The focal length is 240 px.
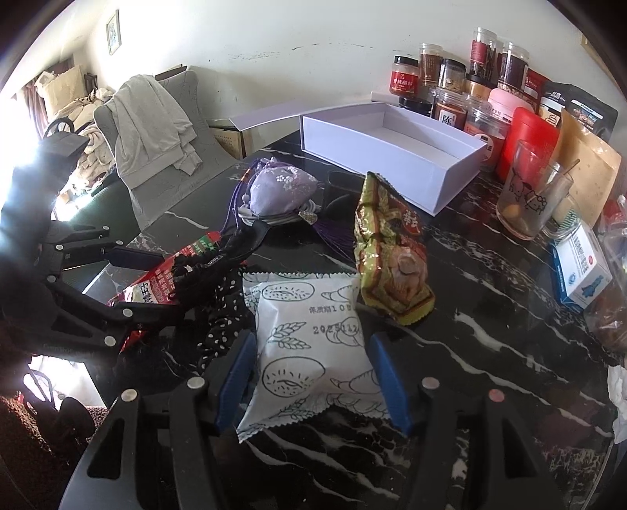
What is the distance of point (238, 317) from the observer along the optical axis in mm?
148

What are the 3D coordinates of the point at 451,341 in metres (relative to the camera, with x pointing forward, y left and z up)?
(0.154, -0.105, -0.053)

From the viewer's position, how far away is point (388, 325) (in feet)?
0.543

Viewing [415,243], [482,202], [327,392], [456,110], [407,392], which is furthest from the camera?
[456,110]

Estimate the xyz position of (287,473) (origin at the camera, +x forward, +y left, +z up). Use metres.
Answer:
(0.104, 0.014, -0.119)

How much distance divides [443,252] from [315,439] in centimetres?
19.6

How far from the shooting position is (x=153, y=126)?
610 mm

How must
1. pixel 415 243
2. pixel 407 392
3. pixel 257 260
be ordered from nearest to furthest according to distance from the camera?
pixel 407 392 → pixel 415 243 → pixel 257 260

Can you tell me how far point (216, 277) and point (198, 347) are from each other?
5.3 cm

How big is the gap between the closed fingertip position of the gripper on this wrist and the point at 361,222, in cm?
8.0

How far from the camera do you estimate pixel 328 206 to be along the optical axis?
206mm

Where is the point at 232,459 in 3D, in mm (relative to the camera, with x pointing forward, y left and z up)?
(108, 48, -115)

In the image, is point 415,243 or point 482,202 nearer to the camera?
point 415,243

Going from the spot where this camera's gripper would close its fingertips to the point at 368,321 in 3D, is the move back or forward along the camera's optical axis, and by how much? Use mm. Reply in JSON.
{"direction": "forward", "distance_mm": 39}

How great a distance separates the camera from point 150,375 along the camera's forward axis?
5.45 inches

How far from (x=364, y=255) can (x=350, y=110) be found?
345mm

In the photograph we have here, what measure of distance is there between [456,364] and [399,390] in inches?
4.23

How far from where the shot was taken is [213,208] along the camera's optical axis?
25.9cm

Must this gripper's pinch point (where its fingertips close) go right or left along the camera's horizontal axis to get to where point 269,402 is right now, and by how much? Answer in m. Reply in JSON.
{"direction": "left", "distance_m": 0.018}

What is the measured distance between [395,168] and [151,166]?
0.826 metres

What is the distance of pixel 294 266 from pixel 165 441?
17.2cm

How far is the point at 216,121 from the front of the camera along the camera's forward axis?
0.877 m

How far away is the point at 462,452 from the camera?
0.101m

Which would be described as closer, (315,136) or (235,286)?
(235,286)

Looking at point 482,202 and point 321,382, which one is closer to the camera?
point 321,382

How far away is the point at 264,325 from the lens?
0.338ft

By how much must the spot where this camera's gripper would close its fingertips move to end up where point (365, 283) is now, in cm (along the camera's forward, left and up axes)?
(0.4, -2.9, 3.0)
